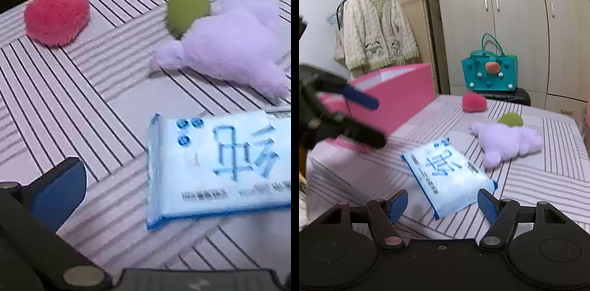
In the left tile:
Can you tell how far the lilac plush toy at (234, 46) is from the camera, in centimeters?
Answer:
27.8 cm.
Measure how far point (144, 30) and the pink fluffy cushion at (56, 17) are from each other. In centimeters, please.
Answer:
8.4 cm.
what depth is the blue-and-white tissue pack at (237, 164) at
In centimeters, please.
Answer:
23.9 cm.
